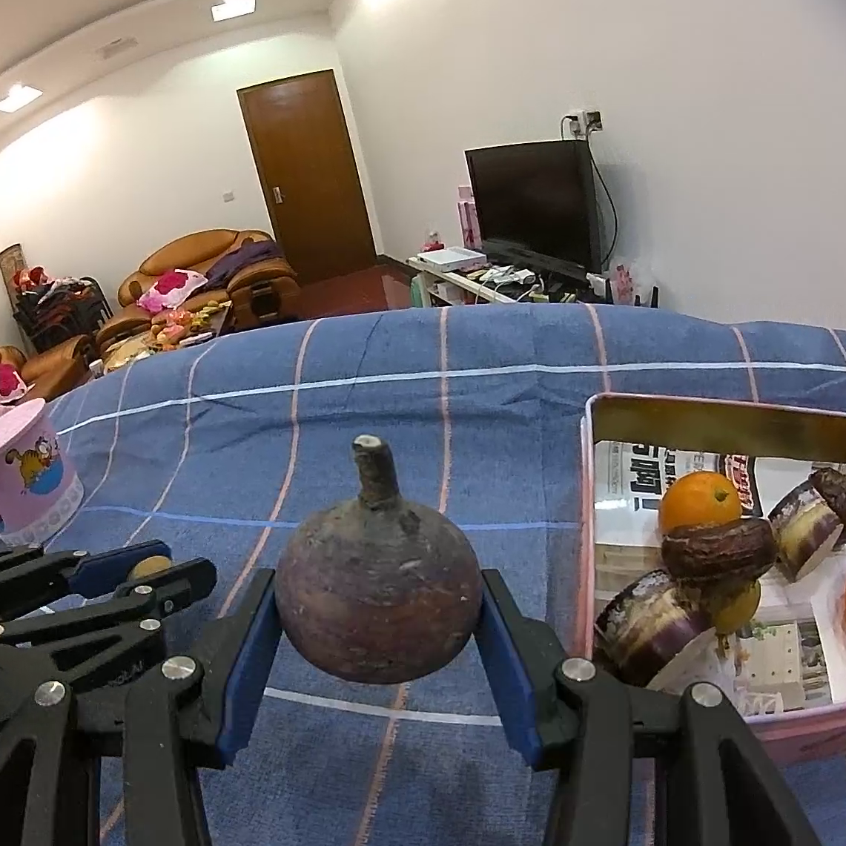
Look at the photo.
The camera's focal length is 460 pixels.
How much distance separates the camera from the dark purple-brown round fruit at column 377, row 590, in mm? 90 mm
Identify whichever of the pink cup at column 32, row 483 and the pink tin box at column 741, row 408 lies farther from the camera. the pink cup
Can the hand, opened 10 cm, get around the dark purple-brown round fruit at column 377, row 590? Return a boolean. true
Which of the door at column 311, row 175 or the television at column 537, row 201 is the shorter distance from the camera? the television
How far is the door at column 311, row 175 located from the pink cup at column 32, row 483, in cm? 427.9 cm
